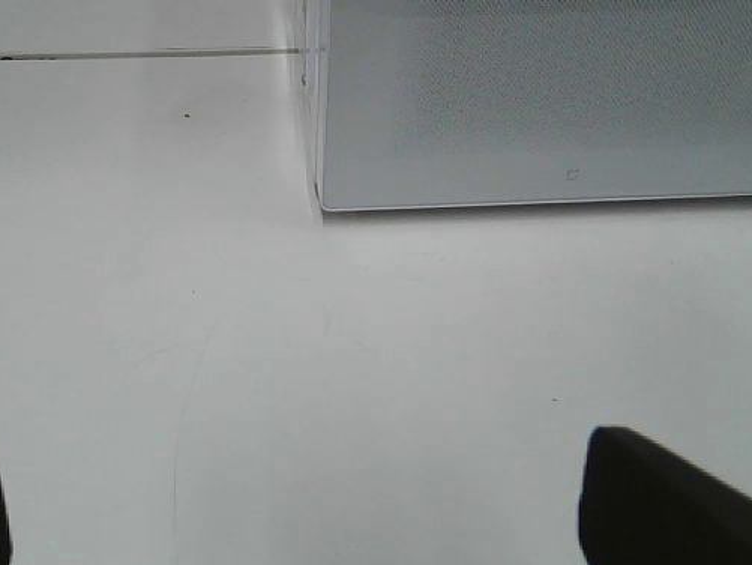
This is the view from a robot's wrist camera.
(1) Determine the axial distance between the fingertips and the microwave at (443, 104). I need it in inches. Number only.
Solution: 14.6
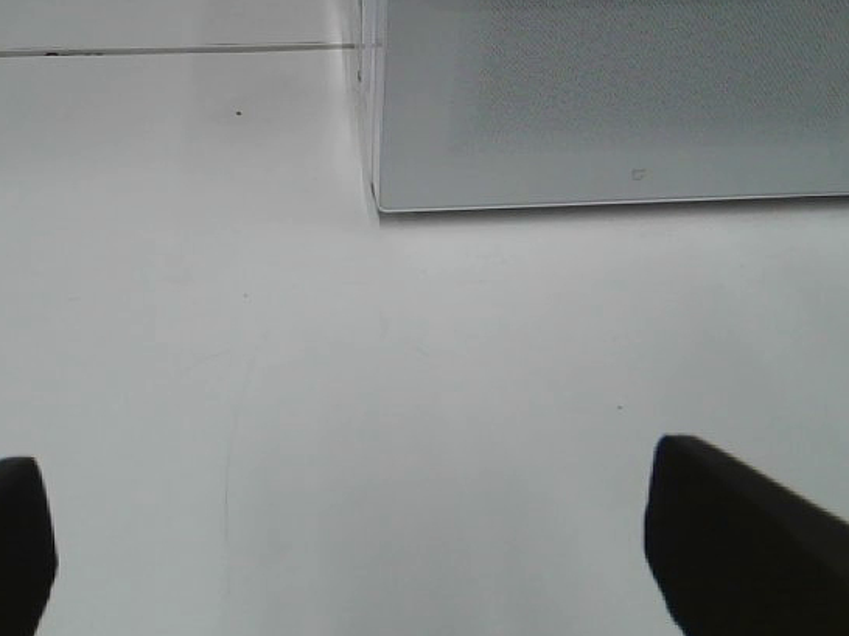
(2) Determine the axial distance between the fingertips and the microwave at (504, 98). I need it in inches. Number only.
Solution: 14.6
